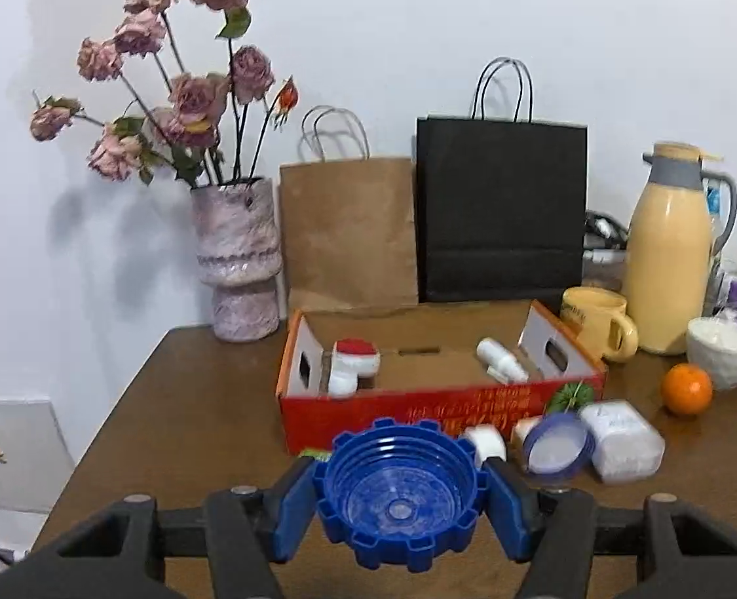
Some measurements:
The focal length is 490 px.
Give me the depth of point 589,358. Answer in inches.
19.4 in.

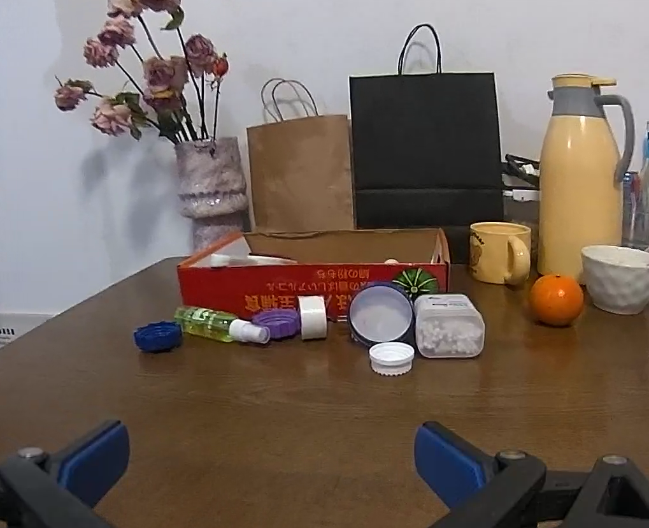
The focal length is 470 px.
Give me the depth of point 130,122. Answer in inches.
31.7 in.

